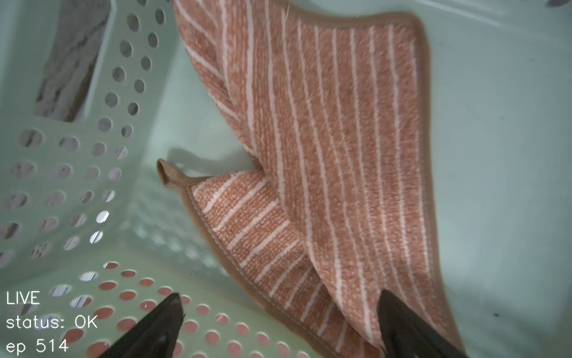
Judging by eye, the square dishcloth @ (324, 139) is 0.140m from the camera.
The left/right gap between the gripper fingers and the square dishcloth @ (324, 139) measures 0.030m to the right.
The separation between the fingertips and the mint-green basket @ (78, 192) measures 0.139m.
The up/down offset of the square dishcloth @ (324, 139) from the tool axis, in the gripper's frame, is 0.050m up.
